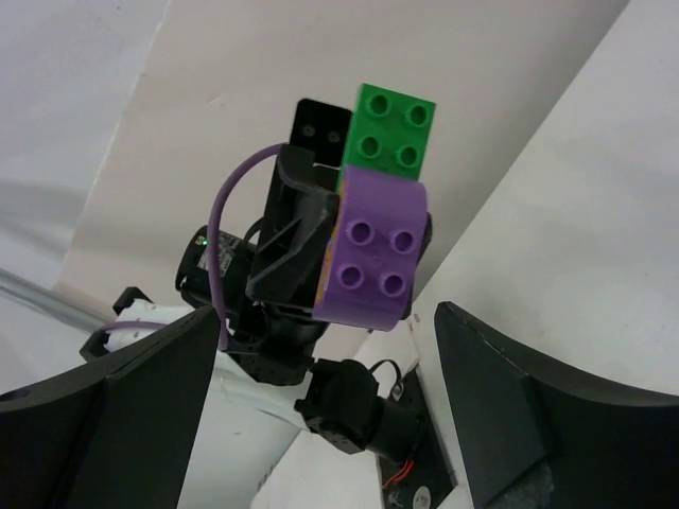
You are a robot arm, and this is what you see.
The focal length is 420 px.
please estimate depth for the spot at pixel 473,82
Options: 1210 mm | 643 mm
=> 643 mm
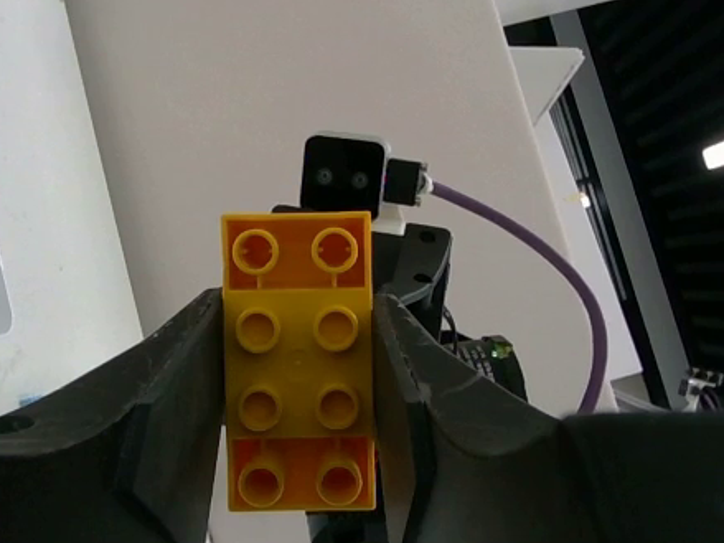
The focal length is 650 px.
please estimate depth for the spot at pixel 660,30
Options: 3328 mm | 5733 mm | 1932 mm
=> 3328 mm
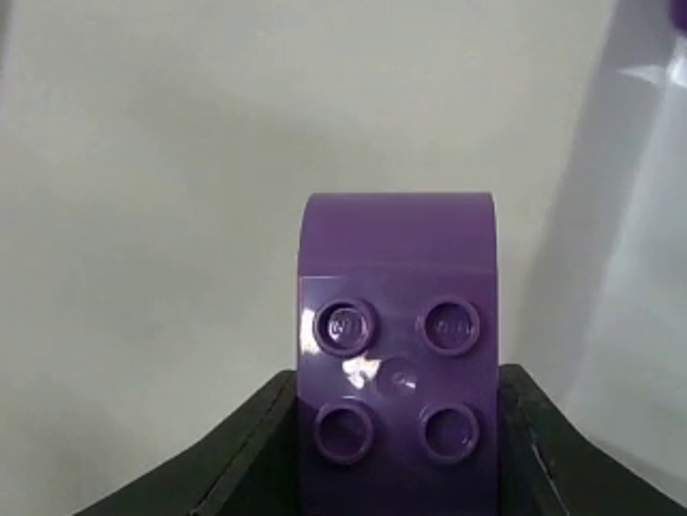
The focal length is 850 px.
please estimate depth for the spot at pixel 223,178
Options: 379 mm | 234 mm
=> 379 mm
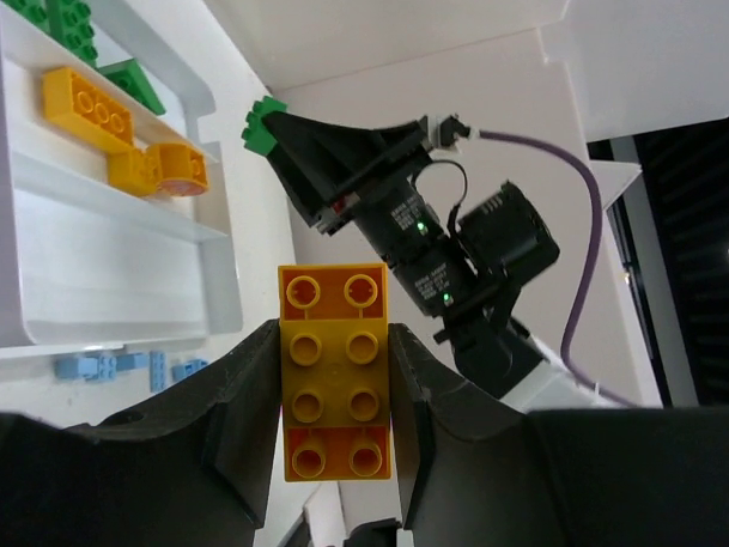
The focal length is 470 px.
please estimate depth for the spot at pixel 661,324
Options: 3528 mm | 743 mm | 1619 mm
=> 3528 mm
